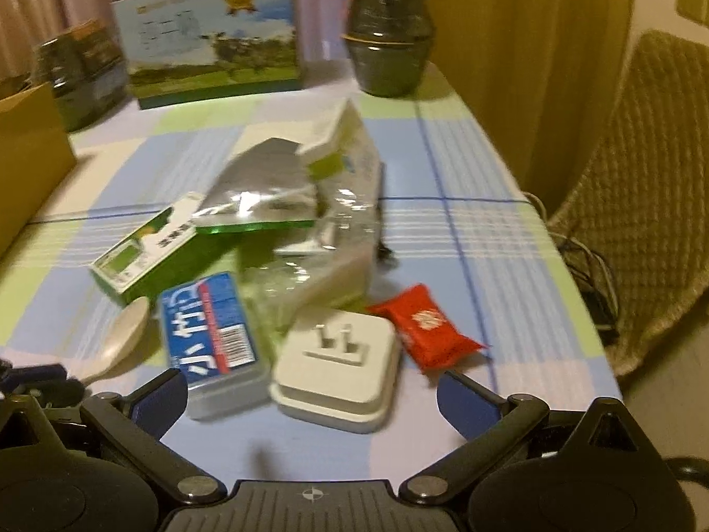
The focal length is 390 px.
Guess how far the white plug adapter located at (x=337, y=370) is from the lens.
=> 19.6 cm
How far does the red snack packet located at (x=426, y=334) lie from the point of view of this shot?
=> 21.4 cm
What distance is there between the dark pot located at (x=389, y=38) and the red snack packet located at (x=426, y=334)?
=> 40.5 cm
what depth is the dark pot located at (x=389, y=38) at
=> 42.8 cm
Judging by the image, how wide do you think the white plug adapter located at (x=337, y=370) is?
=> 6.7 cm
